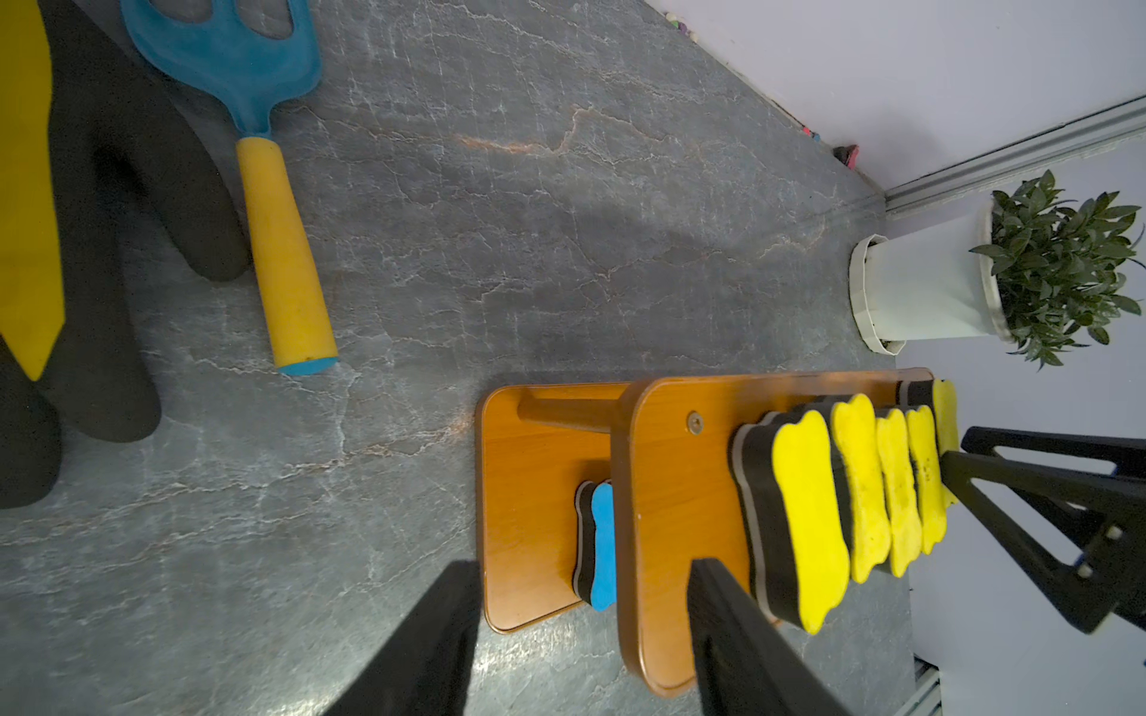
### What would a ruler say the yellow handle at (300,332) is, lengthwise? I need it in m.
0.102

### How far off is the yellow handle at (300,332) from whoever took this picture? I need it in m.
0.180

